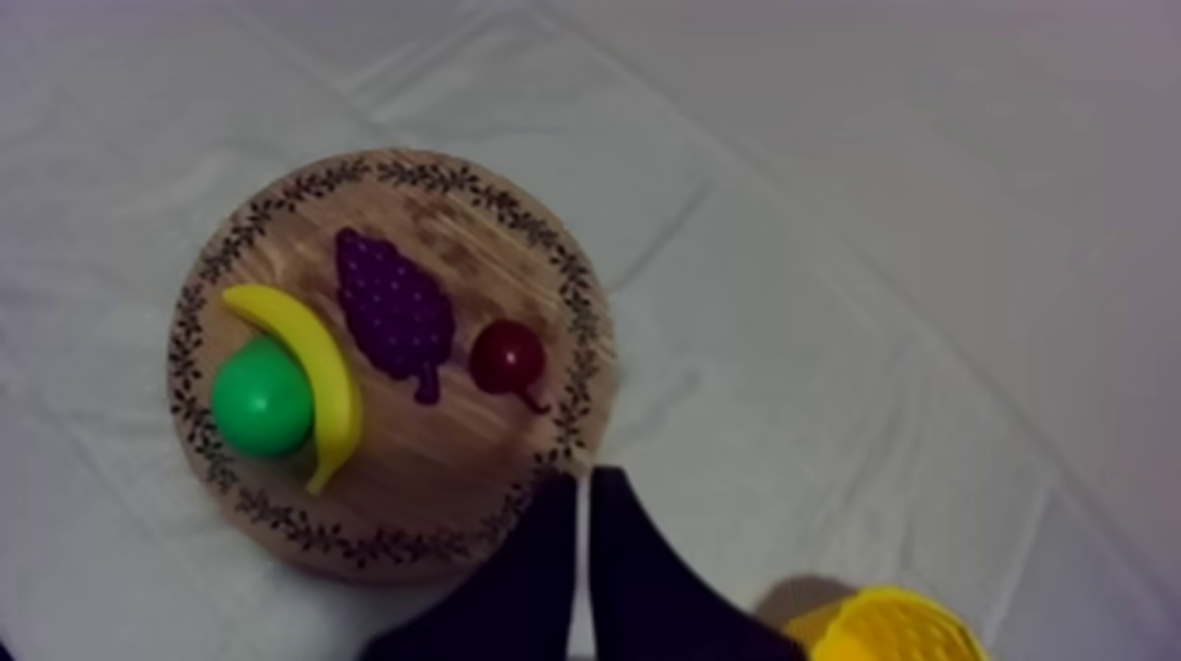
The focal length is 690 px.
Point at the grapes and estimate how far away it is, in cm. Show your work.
Location: (396, 306)
Edges: (360, 350), (425, 271)
Span in the image = sqrt((425 - 360)^2 + (350 - 271)^2) = 102 px
Actual span: about 6.5 cm
Distance = focal length * actual span / span in the image = 690 * 6.5 / 102 = 44.0 cm
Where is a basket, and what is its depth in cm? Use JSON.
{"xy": [886, 626], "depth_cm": 41.1}
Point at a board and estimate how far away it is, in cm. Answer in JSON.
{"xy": [528, 264], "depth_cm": 48.2}
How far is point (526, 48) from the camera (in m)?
0.557
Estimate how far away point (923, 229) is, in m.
0.539
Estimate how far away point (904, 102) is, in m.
0.490
